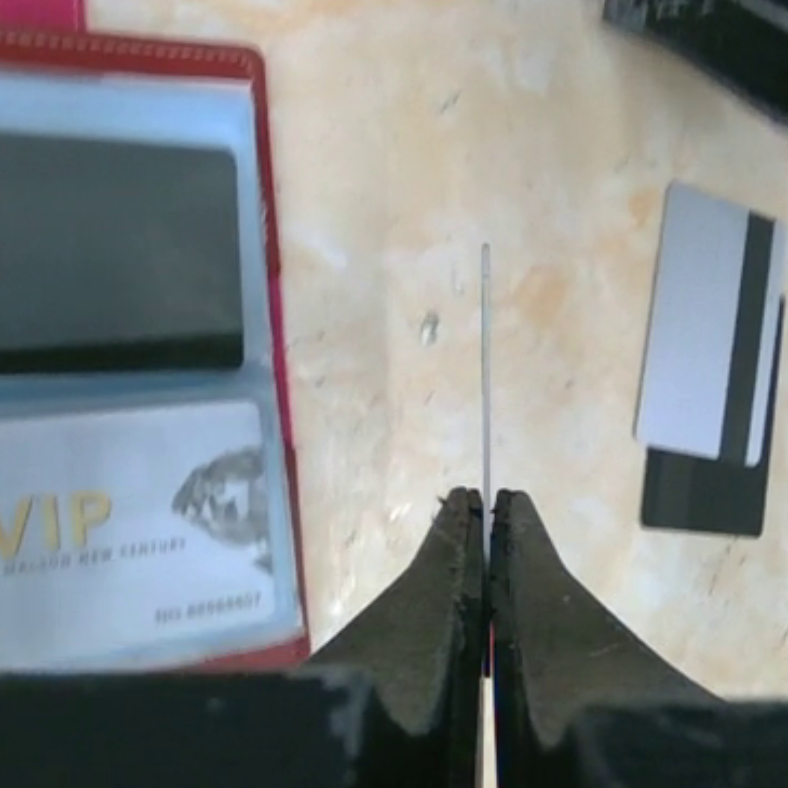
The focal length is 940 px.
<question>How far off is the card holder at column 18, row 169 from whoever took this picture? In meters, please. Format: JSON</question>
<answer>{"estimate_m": 0.202}</answer>
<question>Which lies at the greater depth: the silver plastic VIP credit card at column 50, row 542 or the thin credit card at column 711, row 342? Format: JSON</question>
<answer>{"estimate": "thin credit card"}</answer>
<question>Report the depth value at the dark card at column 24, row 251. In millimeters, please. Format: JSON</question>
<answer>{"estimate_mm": 203}</answer>
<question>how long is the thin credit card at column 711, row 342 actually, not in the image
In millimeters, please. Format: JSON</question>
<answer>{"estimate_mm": 87}</answer>
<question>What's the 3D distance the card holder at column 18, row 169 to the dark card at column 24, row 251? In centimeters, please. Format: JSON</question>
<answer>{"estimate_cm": 1.8}</answer>
